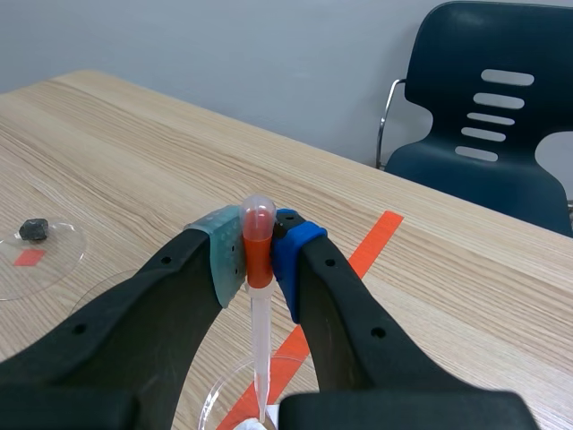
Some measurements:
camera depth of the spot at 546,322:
26.5 cm
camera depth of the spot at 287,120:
103.2 cm
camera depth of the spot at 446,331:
26.1 cm
